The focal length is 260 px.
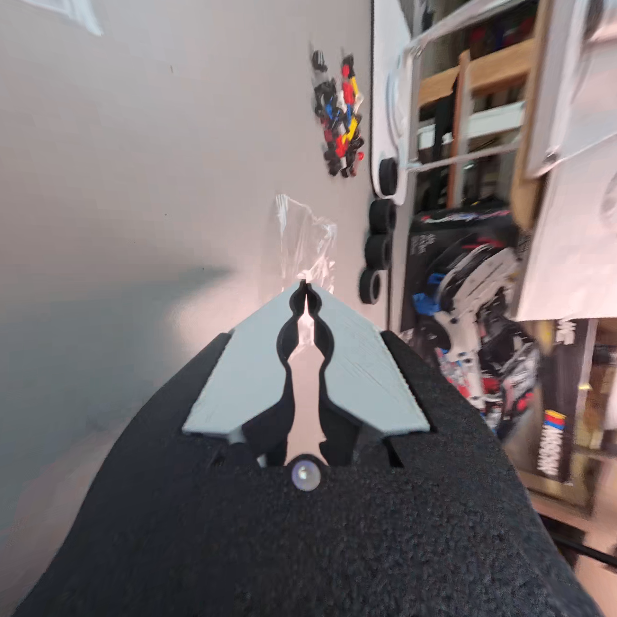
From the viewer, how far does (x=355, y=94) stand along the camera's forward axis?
246 mm

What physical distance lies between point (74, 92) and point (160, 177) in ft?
0.105

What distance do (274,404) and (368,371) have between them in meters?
0.030

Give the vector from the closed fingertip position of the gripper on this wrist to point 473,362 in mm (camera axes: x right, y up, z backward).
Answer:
(277, -106, -282)

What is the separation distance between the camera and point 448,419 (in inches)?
2.61

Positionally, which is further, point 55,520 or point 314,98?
point 314,98

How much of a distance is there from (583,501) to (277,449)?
16.574 ft

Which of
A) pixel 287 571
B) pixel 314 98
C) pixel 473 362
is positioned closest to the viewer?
pixel 287 571

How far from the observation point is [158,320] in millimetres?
112

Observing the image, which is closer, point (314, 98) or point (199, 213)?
point (199, 213)

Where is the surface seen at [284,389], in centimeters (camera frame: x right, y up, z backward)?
(-0.7, -2.3, -7.4)

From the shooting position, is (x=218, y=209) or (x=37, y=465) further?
(x=218, y=209)

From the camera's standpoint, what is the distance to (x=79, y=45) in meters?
0.084

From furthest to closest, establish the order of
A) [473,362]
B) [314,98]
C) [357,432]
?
1. [473,362]
2. [314,98]
3. [357,432]

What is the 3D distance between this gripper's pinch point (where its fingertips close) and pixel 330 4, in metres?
0.229

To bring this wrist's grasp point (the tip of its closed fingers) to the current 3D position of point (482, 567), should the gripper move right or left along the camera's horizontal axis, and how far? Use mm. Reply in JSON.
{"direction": "right", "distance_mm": 27}

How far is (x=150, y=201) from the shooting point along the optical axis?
0.106 meters

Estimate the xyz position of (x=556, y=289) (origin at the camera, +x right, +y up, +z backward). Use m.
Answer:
(0.278, 0.021, -0.291)

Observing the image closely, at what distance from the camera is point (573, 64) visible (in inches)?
8.54

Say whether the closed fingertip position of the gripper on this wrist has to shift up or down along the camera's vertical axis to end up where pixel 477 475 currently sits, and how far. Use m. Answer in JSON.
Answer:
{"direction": "down", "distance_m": 0.050}

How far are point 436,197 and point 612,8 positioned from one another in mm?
1512

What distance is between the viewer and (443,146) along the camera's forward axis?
1.451 metres

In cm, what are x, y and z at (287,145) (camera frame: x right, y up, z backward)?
(-1.4, 11.0, -17.4)

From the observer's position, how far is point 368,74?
0.895 feet

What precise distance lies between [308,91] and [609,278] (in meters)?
0.362

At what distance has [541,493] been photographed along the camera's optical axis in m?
3.138

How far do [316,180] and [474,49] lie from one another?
24.340ft
